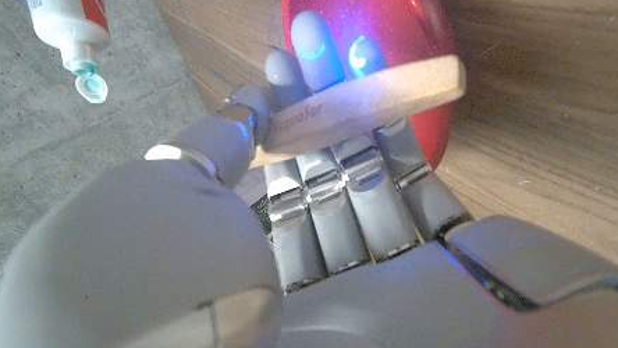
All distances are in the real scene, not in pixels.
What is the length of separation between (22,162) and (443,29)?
102.5cm

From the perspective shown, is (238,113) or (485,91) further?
(485,91)

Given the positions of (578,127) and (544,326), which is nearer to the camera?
(544,326)

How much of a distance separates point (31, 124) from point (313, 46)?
96.7 cm

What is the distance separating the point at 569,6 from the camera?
0.463ft

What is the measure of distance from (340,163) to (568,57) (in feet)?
0.437

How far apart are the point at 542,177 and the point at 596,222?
39mm

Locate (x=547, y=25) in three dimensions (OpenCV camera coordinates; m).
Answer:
(0.123, -0.070, 0.152)

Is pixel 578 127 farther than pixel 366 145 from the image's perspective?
Yes

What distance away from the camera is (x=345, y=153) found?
0.124 m

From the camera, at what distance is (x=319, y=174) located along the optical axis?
125 mm

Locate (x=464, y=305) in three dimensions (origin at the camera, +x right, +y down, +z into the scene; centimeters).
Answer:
(3.1, 2.4, 5.8)

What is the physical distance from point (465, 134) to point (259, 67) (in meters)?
0.360

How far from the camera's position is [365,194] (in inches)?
4.33

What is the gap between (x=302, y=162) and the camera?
5.17 inches

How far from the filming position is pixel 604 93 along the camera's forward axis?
5.65 inches

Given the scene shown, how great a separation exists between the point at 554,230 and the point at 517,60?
11.4 cm

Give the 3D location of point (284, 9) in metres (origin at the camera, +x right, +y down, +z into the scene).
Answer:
(-0.017, -0.115, 0.248)

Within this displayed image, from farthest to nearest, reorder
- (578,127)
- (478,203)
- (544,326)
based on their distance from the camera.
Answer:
(478,203)
(578,127)
(544,326)

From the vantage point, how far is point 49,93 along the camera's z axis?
0.823 m

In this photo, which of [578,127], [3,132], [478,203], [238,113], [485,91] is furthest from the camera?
[3,132]

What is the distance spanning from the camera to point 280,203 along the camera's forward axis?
0.128m

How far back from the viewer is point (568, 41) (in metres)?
0.147
